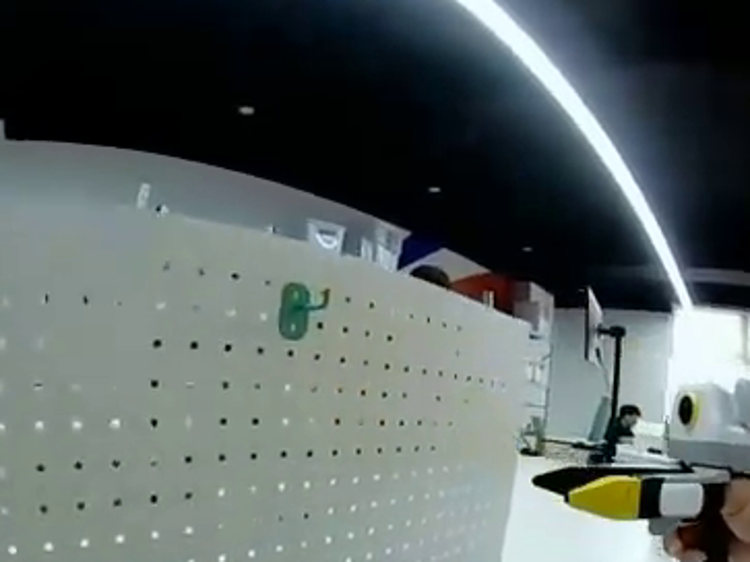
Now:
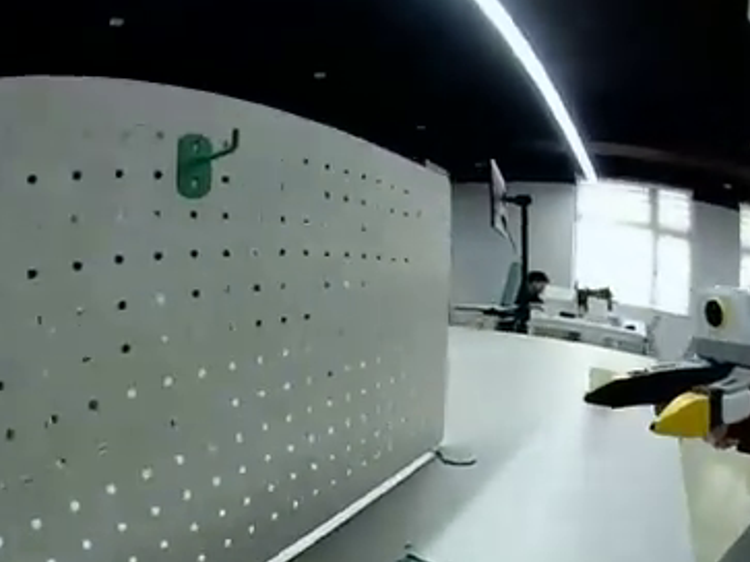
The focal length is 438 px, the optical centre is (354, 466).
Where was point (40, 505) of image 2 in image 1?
[127, 561]
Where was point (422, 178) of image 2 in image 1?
[501, 325]
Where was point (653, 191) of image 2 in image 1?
[745, 318]
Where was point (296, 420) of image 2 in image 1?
[358, 538]
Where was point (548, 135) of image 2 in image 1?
[645, 261]
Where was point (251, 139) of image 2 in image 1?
[342, 294]
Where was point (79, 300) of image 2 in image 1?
[188, 412]
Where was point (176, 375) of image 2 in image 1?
[260, 485]
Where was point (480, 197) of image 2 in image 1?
[578, 326]
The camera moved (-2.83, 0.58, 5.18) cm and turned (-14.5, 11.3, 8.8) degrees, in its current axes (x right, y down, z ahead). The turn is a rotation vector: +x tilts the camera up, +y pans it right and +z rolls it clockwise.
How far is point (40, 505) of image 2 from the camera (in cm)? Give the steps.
Same point in image 1: (127, 561)
Lens distortion: too large to triangulate
Estimated depth ≈ 19.2 cm
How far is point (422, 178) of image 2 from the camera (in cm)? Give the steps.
Same point in image 1: (501, 325)
Lens distortion: too large to triangulate
Estimated depth ≈ 40.9 cm
